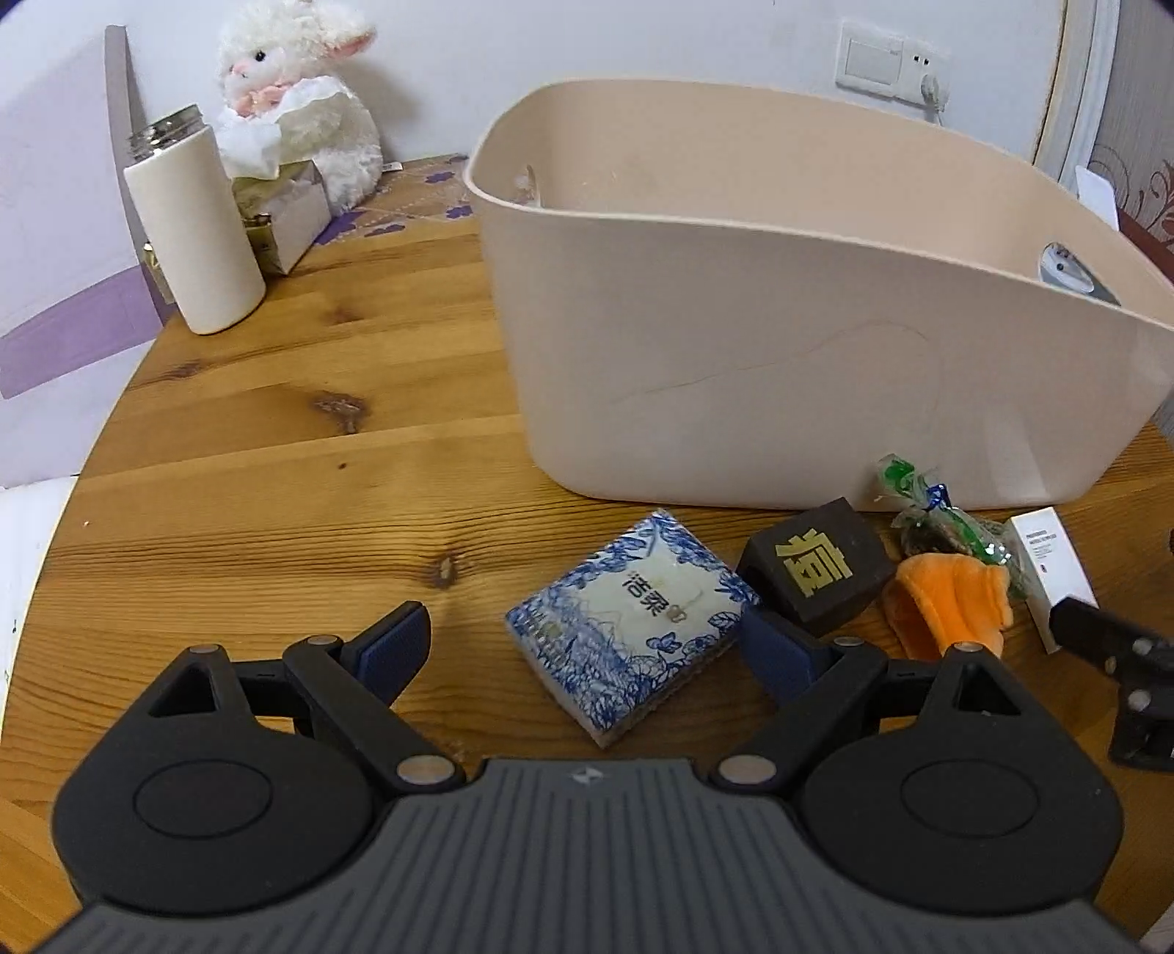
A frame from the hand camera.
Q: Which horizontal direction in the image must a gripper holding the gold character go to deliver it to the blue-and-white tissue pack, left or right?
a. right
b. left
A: b
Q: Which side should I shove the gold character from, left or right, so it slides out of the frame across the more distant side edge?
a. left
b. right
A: b
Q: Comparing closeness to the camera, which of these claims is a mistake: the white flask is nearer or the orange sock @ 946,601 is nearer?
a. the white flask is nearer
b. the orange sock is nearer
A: a
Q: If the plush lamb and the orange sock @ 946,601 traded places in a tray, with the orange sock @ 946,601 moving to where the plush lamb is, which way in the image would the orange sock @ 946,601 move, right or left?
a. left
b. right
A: a
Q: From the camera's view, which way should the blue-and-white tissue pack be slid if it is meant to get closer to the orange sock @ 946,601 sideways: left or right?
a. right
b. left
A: a
